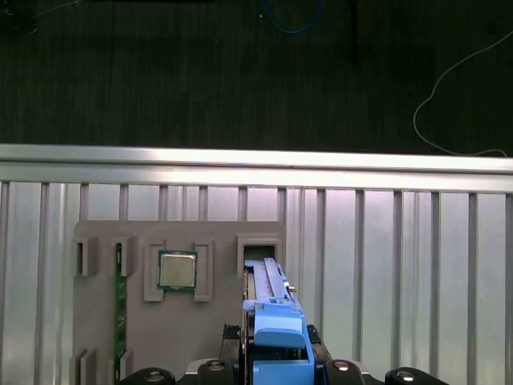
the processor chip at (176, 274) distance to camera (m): 0.330
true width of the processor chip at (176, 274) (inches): 1.3
